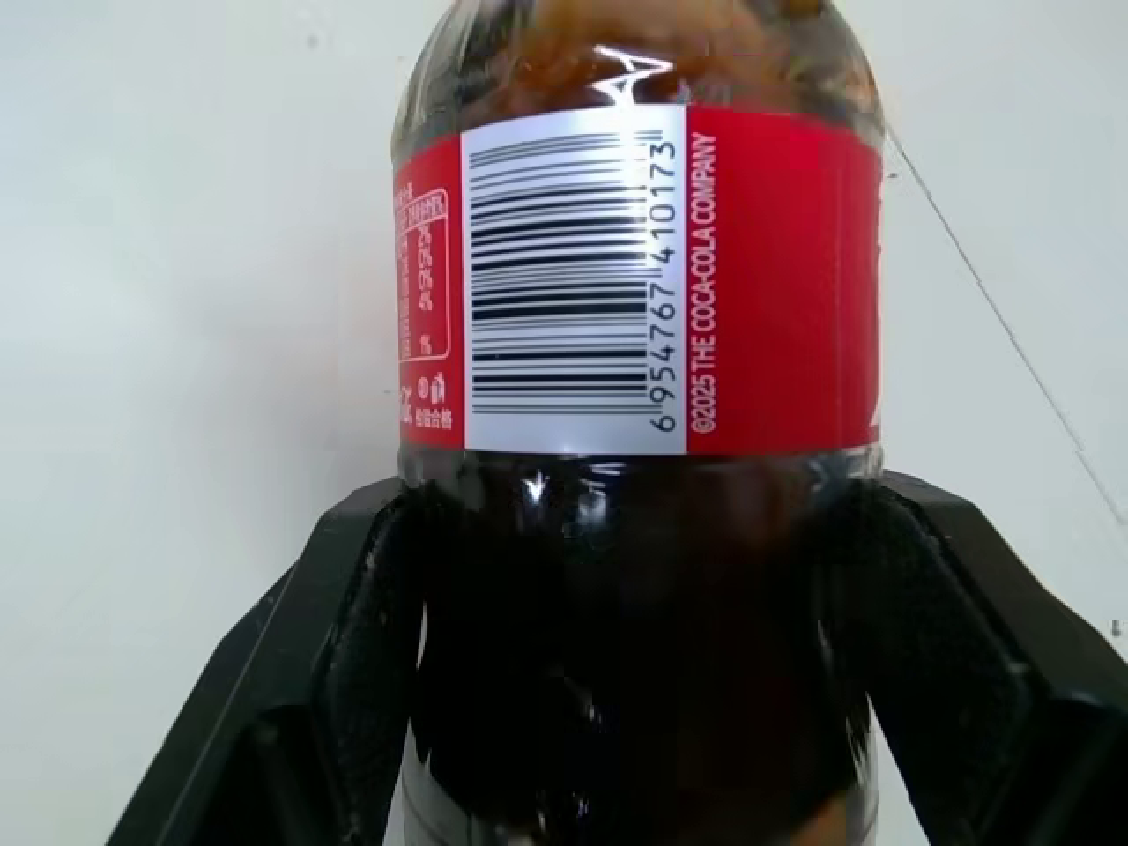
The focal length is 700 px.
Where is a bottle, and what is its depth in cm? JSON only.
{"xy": [640, 180], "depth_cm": 6.6}
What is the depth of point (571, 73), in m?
0.067
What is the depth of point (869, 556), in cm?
7.8
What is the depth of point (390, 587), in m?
0.074
